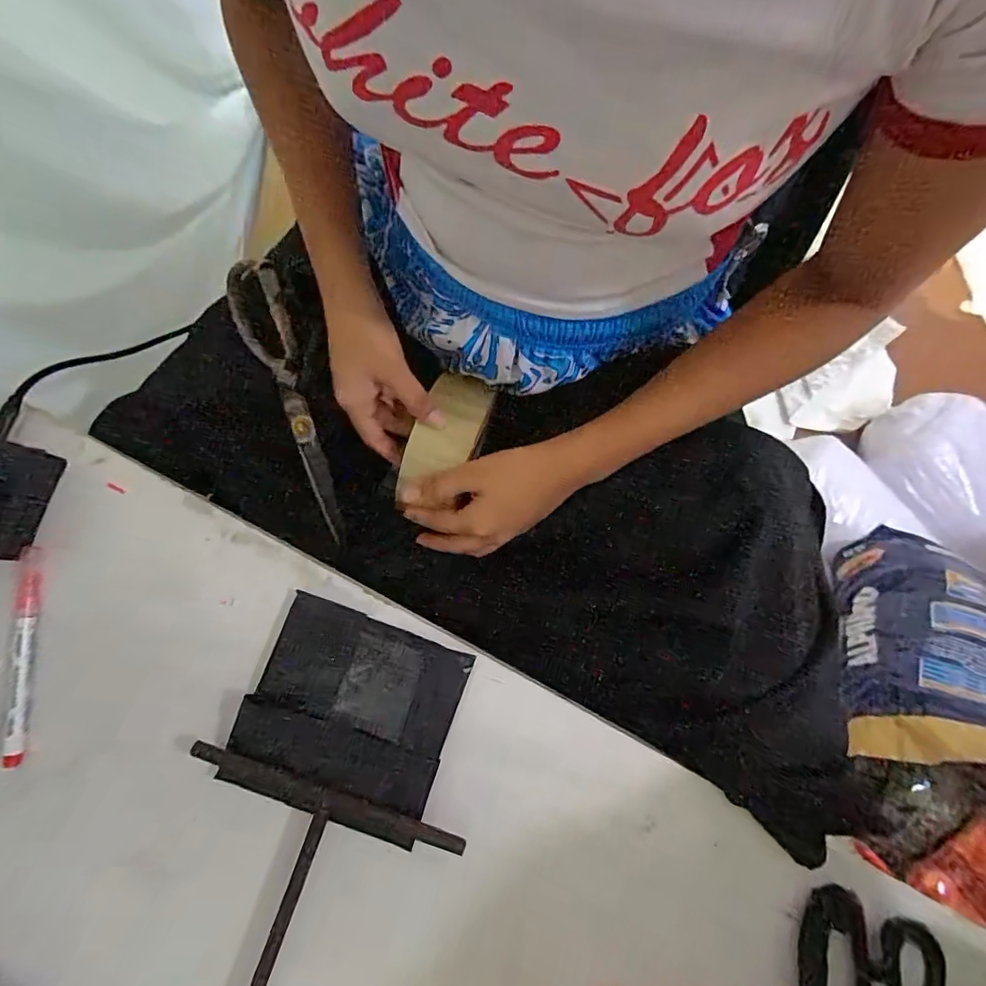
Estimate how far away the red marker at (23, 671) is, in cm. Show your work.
Edge pixels: (33, 546), (11, 768)
Real size parallel to the image plane ≈ 14.8 cm
Size in pixels = √((33 - 11)² + (768 - 546)²) = 223 px
Focal length ≈ 520 px
Distance from the camera = focal length · real size / size in pixels = 520 · 14.8 / 223 = 34.5 cm
